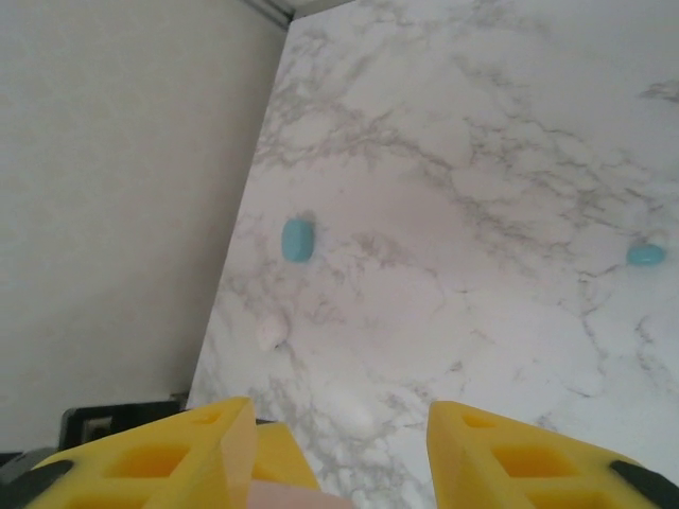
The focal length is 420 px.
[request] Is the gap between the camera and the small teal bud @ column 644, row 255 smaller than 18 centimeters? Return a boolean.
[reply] false
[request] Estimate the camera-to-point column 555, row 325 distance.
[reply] 33.8 centimeters
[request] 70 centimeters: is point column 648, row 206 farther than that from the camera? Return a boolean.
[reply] false
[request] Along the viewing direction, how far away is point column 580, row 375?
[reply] 31.8 centimeters
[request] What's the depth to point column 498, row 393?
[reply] 36.0 centimeters
